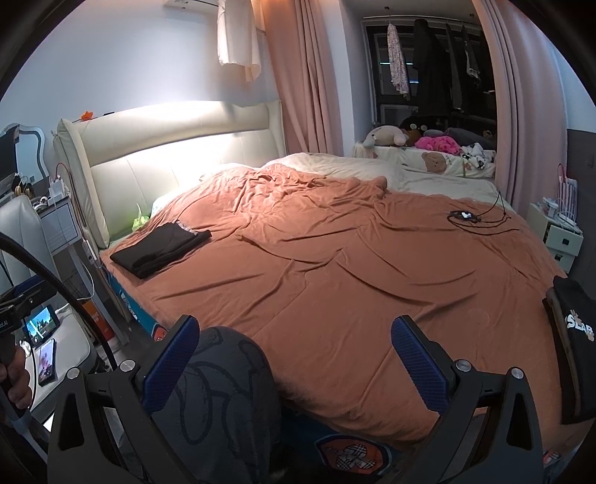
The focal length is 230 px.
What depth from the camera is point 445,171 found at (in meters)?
0.939

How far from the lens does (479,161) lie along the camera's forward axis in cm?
81.6

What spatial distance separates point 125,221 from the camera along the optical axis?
0.897 meters

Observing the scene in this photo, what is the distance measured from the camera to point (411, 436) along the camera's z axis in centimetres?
14.7
